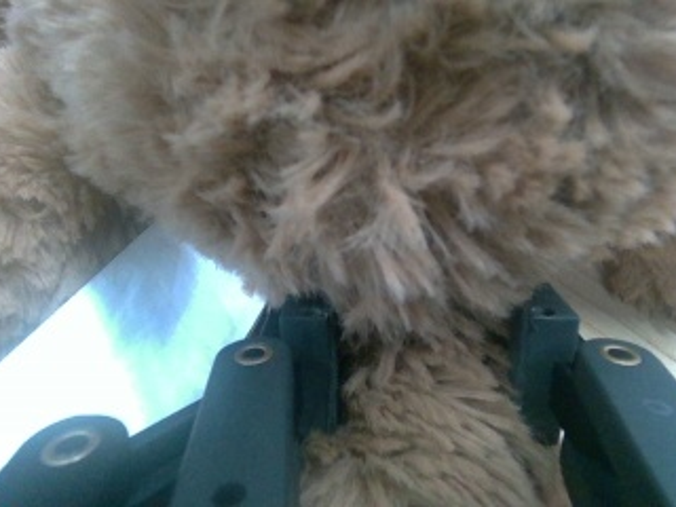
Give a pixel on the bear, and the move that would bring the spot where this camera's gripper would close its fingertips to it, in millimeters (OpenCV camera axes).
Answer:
(398, 136), offset (-8, -24, -45)

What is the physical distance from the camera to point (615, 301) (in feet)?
0.434

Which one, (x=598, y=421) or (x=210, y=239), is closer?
(x=598, y=421)

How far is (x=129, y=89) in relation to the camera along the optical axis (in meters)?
0.077

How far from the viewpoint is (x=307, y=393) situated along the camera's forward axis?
0.079 meters

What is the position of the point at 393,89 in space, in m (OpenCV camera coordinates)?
(0.008, -0.023, 0.065)

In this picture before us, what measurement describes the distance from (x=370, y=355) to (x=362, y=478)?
20mm

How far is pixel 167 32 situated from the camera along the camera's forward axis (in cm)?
7.1

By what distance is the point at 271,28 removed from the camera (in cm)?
6.6

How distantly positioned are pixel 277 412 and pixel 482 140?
4.7 centimetres

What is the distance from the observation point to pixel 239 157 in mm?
73

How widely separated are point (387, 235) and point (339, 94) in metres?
0.022

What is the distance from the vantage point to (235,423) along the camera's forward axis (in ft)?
0.193

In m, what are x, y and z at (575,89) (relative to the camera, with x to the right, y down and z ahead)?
(0.033, -0.023, 0.062)

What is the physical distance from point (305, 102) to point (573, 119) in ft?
0.126

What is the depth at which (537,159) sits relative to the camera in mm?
64

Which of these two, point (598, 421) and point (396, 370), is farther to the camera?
point (396, 370)
